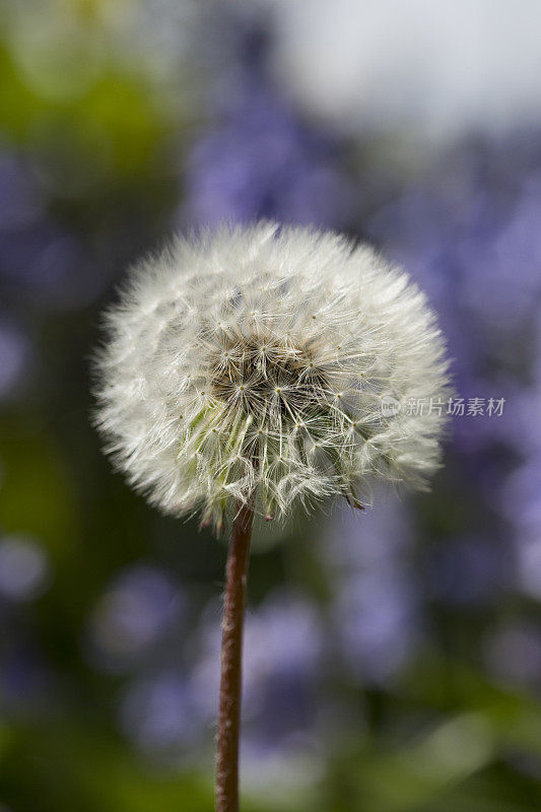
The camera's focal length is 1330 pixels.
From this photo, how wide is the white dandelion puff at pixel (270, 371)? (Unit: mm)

Best guess: 45 mm.

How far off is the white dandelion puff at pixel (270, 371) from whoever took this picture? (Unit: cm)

Maybe 17.1 cm.

